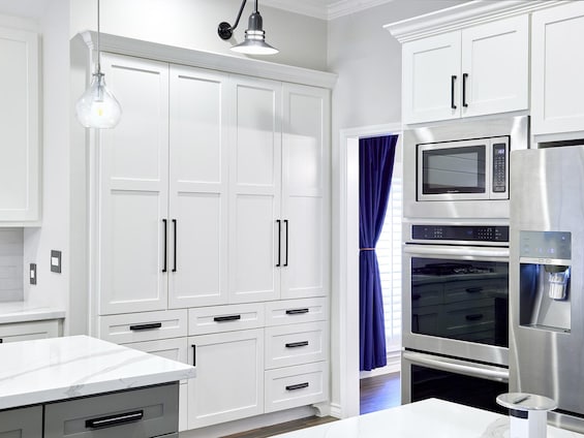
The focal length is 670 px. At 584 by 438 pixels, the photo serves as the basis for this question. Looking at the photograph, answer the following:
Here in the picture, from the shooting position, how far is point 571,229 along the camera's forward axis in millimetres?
2768

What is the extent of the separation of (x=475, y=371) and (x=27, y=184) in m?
2.71

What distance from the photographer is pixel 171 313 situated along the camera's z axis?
397 centimetres

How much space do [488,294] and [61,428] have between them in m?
2.02

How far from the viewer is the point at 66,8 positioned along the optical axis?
3.72 meters

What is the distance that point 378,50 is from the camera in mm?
4495

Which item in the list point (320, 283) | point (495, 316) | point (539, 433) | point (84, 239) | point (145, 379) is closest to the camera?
point (539, 433)

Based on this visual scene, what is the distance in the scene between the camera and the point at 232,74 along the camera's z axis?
4.28m

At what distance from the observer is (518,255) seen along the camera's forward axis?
9.73ft

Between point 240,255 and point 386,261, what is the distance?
7.47 ft

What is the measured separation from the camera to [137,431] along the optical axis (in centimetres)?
214

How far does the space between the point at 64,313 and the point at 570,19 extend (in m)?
2.94

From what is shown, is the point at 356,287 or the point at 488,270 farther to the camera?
the point at 356,287

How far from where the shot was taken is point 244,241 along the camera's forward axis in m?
4.33

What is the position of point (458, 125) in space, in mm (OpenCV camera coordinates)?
(829, -466, 3320)

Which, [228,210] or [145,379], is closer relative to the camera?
[145,379]

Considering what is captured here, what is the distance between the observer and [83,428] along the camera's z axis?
203 centimetres

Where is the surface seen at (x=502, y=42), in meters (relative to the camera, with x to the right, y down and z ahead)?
(1.00, -0.83, 3.15)

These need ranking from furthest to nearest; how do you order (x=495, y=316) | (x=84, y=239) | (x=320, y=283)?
(x=320, y=283), (x=84, y=239), (x=495, y=316)

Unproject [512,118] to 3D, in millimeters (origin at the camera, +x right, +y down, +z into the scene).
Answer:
(1027, -470, 3109)

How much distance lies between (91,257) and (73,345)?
1.25 meters

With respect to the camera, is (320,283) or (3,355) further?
(320,283)

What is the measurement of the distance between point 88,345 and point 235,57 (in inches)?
90.5
